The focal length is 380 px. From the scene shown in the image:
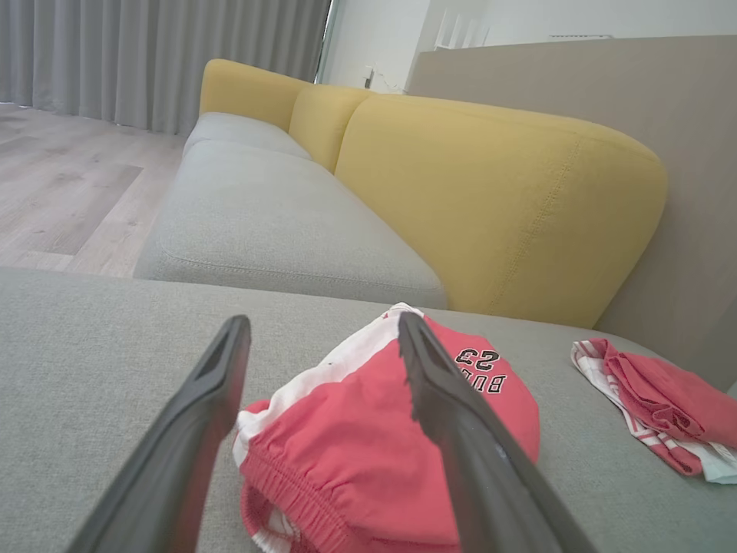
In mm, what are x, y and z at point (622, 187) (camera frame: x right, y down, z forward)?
(428, -150, 687)

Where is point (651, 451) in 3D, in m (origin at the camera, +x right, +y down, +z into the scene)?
(0.266, 0.165, 0.369)

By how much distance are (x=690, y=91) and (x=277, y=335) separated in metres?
0.910

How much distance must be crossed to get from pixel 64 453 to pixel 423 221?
2.808 feet

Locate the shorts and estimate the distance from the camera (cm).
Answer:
(368,408), 24.0 cm

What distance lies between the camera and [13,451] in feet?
0.591

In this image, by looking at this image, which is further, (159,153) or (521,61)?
(159,153)

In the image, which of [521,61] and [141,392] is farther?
[521,61]

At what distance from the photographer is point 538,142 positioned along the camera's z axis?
705mm

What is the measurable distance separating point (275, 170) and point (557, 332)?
2.800 feet

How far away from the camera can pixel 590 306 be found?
80.7 cm

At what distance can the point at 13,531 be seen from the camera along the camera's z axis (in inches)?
5.87

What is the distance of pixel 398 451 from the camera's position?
21.7 cm

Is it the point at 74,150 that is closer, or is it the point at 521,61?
the point at 521,61

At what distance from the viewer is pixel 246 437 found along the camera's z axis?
0.180 meters

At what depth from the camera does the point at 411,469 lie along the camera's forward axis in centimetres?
21.1

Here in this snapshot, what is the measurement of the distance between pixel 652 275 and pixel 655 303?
5.6cm

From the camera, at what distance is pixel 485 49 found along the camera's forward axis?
135.5 centimetres
